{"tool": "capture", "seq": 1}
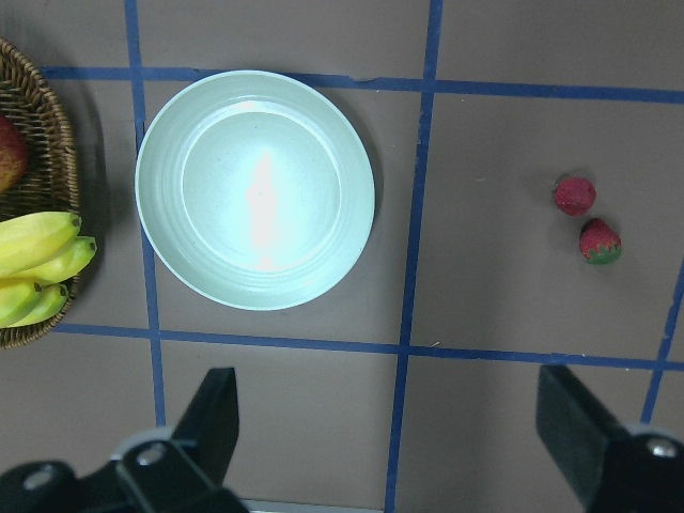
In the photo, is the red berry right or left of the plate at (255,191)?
right
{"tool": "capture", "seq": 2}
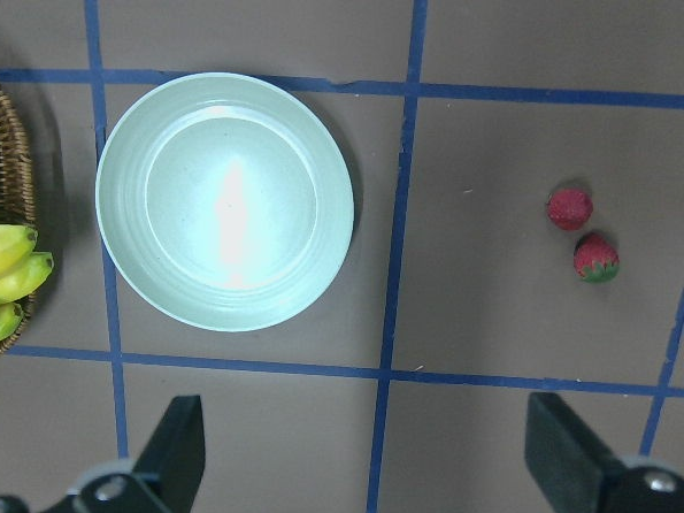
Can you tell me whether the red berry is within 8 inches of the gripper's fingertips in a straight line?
No.
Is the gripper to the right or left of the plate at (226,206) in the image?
right
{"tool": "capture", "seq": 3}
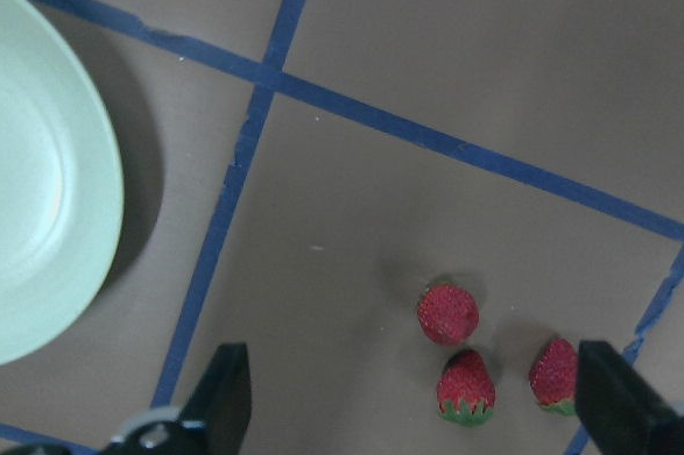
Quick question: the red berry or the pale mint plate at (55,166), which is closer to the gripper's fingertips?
red berry
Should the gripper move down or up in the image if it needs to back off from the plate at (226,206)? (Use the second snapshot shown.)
down
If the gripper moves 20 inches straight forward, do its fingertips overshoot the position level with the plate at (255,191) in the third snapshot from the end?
Yes.
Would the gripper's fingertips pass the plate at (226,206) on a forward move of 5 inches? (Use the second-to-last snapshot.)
No.
